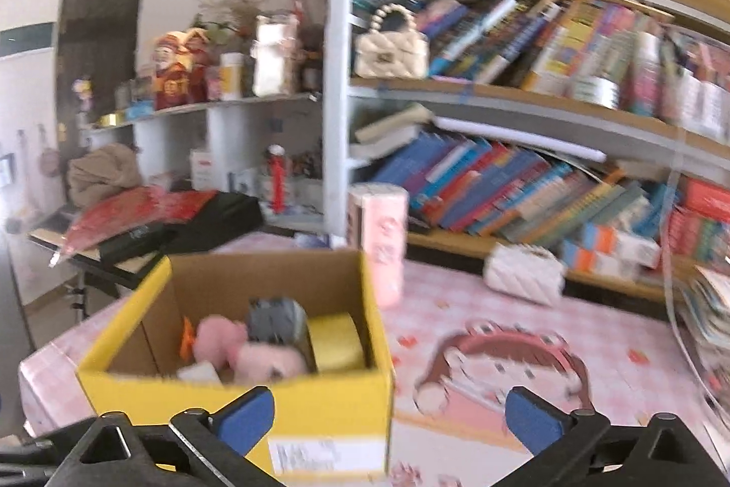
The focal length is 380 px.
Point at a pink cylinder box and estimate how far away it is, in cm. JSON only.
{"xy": [383, 237], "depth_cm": 47.7}
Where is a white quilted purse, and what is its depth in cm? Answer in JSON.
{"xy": [524, 270], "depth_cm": 54.2}
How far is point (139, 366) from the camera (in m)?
0.299
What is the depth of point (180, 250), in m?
0.652
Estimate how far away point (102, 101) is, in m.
1.248
